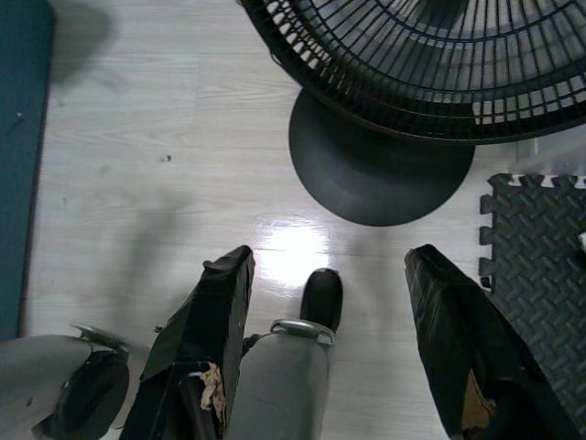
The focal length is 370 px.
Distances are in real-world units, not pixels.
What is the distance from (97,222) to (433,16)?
0.695 meters

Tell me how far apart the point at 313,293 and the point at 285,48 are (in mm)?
422

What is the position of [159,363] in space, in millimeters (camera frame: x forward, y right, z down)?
(65, -23, 26)

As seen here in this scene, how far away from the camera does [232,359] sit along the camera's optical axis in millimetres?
75

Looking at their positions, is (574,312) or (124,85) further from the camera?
(124,85)

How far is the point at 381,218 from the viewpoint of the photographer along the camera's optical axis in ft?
2.171

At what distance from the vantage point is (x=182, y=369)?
0.062 metres

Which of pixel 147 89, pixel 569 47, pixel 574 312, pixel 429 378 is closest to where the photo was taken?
pixel 429 378

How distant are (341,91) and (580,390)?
618 mm

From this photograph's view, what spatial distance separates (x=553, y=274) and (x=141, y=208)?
0.750m

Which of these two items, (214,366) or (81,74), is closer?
(214,366)

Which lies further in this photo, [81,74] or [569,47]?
[81,74]

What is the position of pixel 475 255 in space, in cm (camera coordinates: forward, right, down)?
(63.4, 31.7, 7.2)

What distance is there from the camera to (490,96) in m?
0.310

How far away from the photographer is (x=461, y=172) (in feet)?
2.121

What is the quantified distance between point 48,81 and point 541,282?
1.019m

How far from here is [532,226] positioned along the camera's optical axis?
0.626 meters

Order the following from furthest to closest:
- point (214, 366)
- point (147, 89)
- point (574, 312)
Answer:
point (147, 89) → point (574, 312) → point (214, 366)

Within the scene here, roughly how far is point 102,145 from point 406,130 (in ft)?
2.165

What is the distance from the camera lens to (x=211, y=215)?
0.711 m

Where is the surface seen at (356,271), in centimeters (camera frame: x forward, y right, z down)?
(65.5, 11.6, 10.3)

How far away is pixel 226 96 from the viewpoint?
0.733 metres

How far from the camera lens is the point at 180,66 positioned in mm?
759
